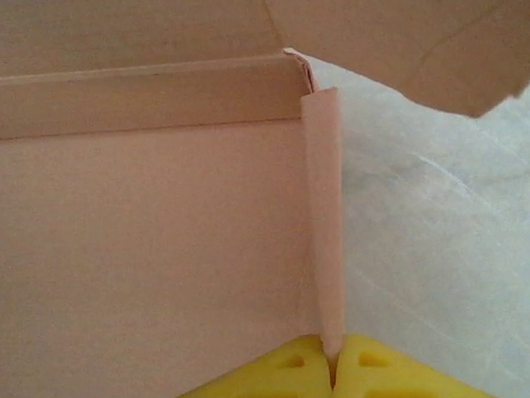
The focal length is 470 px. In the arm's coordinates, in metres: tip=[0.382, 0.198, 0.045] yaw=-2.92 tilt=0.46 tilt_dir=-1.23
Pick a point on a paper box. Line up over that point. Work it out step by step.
Paper box: at (147, 231)
Spot straight below the gripper: (339, 318)
Gap right in the image ≈ -0.051 m
Gap up in the image ≈ 0.024 m
Image right, in the arm's axes = (cos(yaw), sin(yaw)) = (cos(-2.92), sin(-2.92)) = (-0.976, -0.220)
Image up, in the arm's axes = (-sin(yaw), cos(yaw)) = (0.220, -0.976)
Move = gap right × image right + gap up × image up = -0.051 × (-0.976, -0.220) + 0.024 × (0.220, -0.976) = (0.055, -0.012) m
Target = tip + move = (0.382, 0.198) + (0.055, -0.012) = (0.437, 0.186) m
Length of the move = √(0.055² + (-0.012)²) = 0.056 m
Lined up to begin with (within 0.02 m)? 0.056 ≥ 0.02, so no
